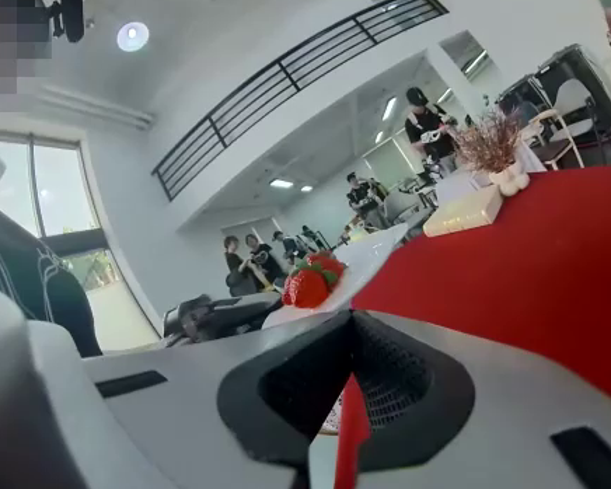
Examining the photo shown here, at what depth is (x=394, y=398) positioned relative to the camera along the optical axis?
0.076 m

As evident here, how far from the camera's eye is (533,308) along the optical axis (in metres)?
0.169

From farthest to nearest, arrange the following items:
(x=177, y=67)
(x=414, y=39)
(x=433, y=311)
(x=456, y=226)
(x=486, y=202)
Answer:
(x=177, y=67) > (x=414, y=39) > (x=456, y=226) > (x=486, y=202) > (x=433, y=311)

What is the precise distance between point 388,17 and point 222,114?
3.301 metres

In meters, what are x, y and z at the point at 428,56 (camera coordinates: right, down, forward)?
(1.736, -2.843, 2.071)

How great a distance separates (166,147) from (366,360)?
470.8cm

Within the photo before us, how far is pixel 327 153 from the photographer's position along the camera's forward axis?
4575 millimetres

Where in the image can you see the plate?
[362, 269]

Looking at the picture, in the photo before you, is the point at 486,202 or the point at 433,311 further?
the point at 486,202

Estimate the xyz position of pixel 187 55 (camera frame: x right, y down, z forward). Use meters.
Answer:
(-2.492, -3.396, 2.964)

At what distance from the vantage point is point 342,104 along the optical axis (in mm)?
2950

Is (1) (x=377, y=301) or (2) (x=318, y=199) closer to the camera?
(1) (x=377, y=301)

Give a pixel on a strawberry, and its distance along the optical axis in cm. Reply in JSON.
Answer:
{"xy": [311, 282], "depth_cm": 18.1}

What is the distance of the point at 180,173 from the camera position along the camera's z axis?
3581 millimetres

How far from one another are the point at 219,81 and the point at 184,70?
3.089 ft

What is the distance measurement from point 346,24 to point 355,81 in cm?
125.8

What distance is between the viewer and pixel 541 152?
93.6 centimetres

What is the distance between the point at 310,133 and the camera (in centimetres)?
354.1

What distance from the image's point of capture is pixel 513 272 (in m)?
0.235
